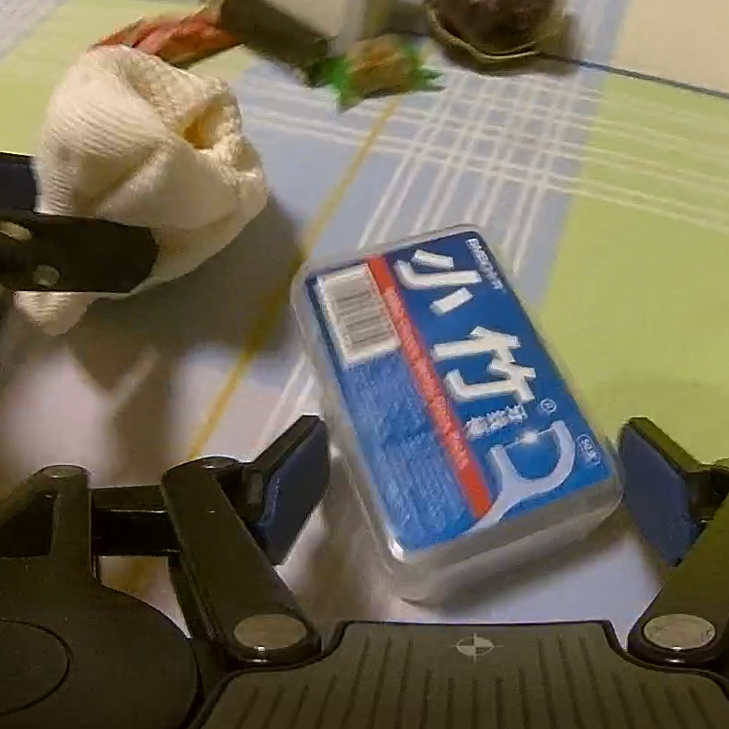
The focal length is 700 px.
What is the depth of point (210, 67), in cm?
27.9
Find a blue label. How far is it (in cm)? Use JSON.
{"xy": [472, 432], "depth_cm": 13.1}
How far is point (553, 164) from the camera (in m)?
0.244
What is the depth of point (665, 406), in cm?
18.6
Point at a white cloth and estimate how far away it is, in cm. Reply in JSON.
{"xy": [140, 141], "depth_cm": 13.9}
